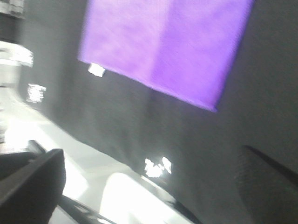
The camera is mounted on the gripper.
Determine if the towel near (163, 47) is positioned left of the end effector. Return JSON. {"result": false}
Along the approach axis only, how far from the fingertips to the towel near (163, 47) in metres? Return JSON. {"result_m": 0.25}
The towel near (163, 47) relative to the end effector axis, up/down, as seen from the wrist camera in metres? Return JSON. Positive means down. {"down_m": -0.03}
